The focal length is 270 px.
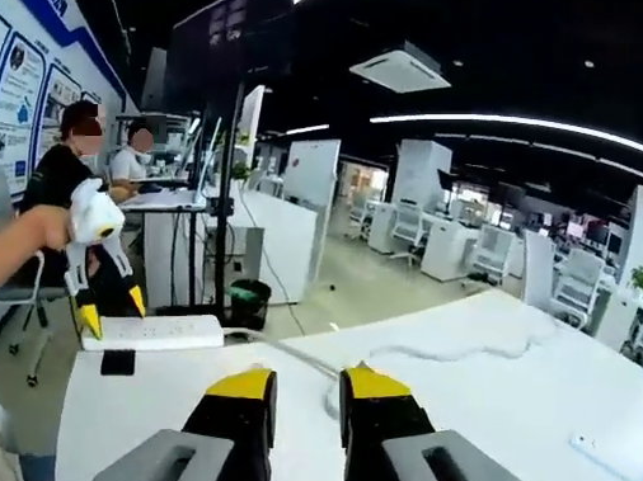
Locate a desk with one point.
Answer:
(165,199)

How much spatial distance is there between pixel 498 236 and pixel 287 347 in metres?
3.347

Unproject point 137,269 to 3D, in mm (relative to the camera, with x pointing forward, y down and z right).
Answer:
(2006, 253, -1657)

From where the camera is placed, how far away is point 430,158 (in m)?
4.998

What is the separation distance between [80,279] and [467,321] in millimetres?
750

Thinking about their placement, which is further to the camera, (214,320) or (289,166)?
(289,166)

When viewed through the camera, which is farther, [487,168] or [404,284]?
[487,168]

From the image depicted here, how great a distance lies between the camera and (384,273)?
324.8 centimetres

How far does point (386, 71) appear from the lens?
2.682 meters

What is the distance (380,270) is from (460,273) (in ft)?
4.129

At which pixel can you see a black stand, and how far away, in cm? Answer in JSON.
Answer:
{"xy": [224, 196], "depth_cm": 83.0}

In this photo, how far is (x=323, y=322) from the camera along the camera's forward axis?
6.229ft

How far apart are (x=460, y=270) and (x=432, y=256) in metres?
0.542

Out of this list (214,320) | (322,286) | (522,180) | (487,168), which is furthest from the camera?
(487,168)

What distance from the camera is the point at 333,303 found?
88.07 inches

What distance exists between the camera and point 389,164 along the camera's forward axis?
539.2 centimetres

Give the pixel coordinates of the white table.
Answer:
[515,414]

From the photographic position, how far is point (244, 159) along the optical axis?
2.998 meters

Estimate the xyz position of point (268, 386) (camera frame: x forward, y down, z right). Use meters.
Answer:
(0.087, 0.054, -0.019)

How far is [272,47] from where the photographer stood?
54.8cm
